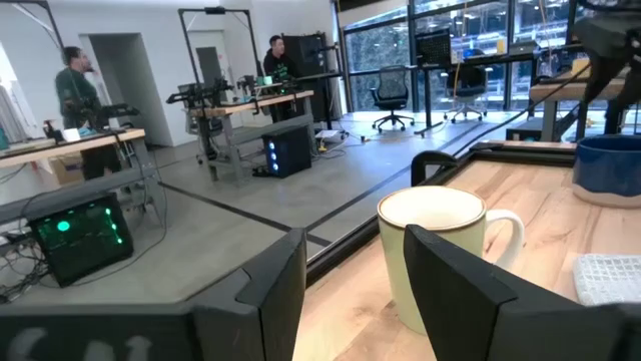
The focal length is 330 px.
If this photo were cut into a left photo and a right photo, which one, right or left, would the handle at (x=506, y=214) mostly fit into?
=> right
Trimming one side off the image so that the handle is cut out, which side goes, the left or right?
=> right
